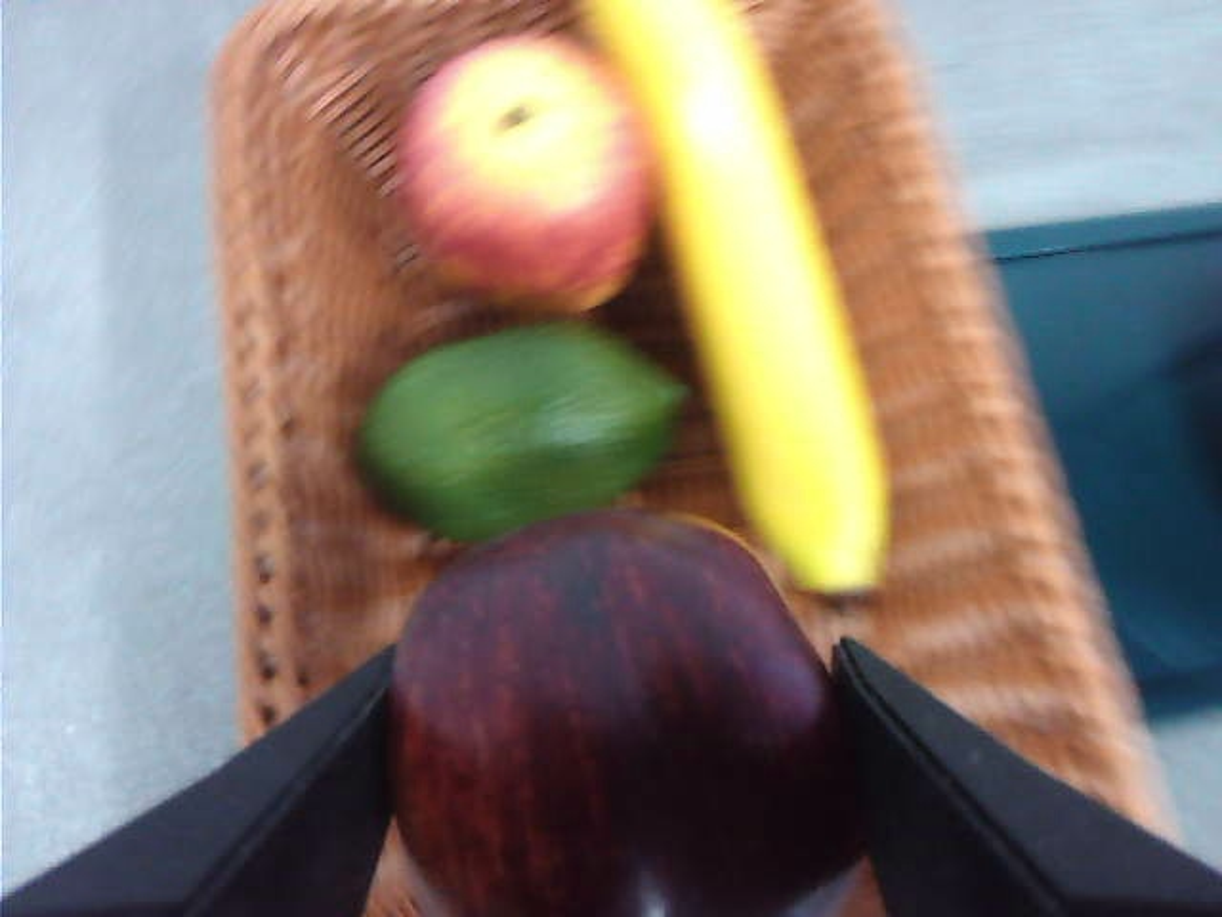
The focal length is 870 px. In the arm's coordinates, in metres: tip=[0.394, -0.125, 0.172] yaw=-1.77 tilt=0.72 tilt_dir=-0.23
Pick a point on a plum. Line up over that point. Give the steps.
Plum: at (623, 719)
Where the gripper would land: (632, 668)
Offset right in the picture ≈ -0.002 m
Offset up in the picture ≈ -0.010 m
Picture right, in the arm's axes = (cos(yaw), sin(yaw)) = (cos(-1.77), sin(-1.77)) = (-0.198, -0.980)
Picture up, in the arm's axes = (-sin(yaw), cos(yaw)) = (0.980, -0.198)
Move = offset right · picture right + offset up · picture up = -0.002 · (-0.198, -0.980) + (-0.010) · (0.980, -0.198) = (-0.009, 0.004) m
Target = tip + move = (0.394, -0.125) + (-0.009, 0.004) = (0.385, -0.121) m
Distance to move = √((-0.009)² + 0.004²) = 0.010 m
Lined up before moving (within 0.02 m)? 0.010 < 0.02, so yes
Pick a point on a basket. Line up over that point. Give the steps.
Basket: at (287, 383)
Where the gripper would land: (632, 668)
Offset right in the picture ≈ -0.085 m
Offset up in the picture ≈ 0.082 m
Picture right, in the arm's axes = (cos(yaw), sin(yaw)) = (cos(-1.77), sin(-1.77)) = (-0.198, -0.980)
Picture up, in the arm's axes = (-sin(yaw), cos(yaw)) = (0.980, -0.198)
Move = offset right · picture right + offset up · picture up = -0.085 · (-0.198, -0.980) + 0.082 · (0.980, -0.198) = (0.097, 0.067) m
Target = tip + move = (0.394, -0.125) + (0.097, 0.067) = (0.491, -0.058) m
Distance to move = √(0.097² + 0.067²) = 0.118 m
Lined up before moving (within 0.02 m)? 0.118 ≥ 0.02, so no
